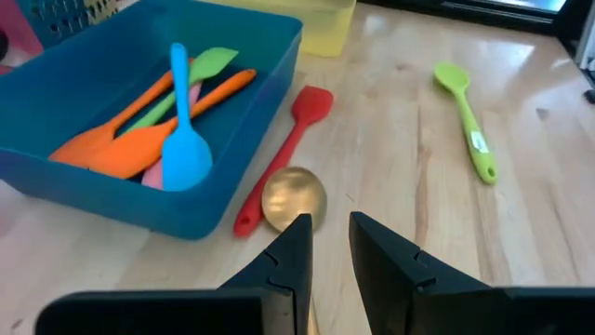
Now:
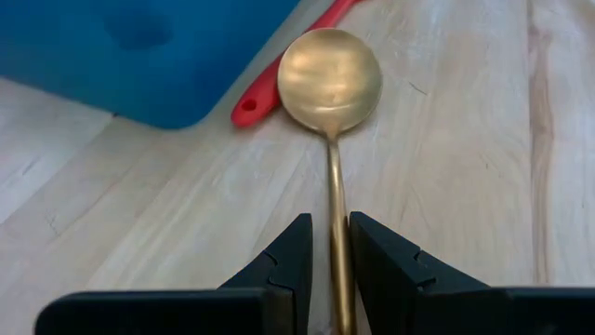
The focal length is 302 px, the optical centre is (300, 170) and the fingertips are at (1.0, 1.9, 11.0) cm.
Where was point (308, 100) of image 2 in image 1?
[282, 216]
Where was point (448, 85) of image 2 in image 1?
[368, 193]
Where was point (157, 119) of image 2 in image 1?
[185, 235]
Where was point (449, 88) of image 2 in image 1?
[369, 196]
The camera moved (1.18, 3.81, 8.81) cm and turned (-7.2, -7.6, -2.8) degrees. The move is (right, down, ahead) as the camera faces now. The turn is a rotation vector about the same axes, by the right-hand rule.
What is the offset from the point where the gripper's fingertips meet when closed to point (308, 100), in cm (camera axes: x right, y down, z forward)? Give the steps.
Match in image 1: (282, 216)
Lens distortion: small
Without the rotation = (282, 216) rotated by (7.2, 7.6, 2.8) degrees = (321, 178)
Shift in y = 178 - 100 = 78 px
Pixels from centre = 178 - 170 = 8 px
Depth = (focal length · move down - pixels from centre · move ahead) / shift = (302 · 3.81 - 8 · 8.81) / 78 = (1150.62 - 70.48) / 78 = 1080.14 / 78 = 13.8 cm
Right of the camera = (x - centre x) · depth / focal length = (308 - 300) · 13.8 / 302 = 0.4 cm
Down from the camera = (y - centre y) · depth / focal length = (100 - 170) · 13.8 / 302 = -3.2 cm
Offset = (right, down, depth) - fingertips = (0.4, -3.2, 13.8) - (1.0, 1.9, 11.0) = (-0.6, -5.1, 2.8) cm
Between the fingers? no
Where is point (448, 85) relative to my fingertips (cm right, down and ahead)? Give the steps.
Match in image 1: (368, 193)
Lens distortion: small
Without the rotation = (368, 193) rotated by (7.2, 7.6, 2.8) degrees = (411, 160)
Shift in y = 160 - 85 = 75 px
Pixels from centre = 160 - 170 = -10 px
Depth = (focal length · move down - pixels from centre · move ahead) / shift = (302 · 3.81 - (-10) · 8.81) / 75 = (1150.62 - (-88.1)) / 75 = 1238.72 / 75 = 16.5 cm
Right of the camera = (x - centre x) · depth / focal length = (448 - 300) · 16.5 / 302 = 8.1 cm
Down from the camera = (y - centre y) · depth / focal length = (85 - 170) · 16.5 / 302 = -4.6 cm
Offset = (right, down, depth) - fingertips = (8.1, -4.6, 16.5) - (1.0, 1.9, 11.0) = (7.1, -6.5, 5.5) cm
Between the fingers? no
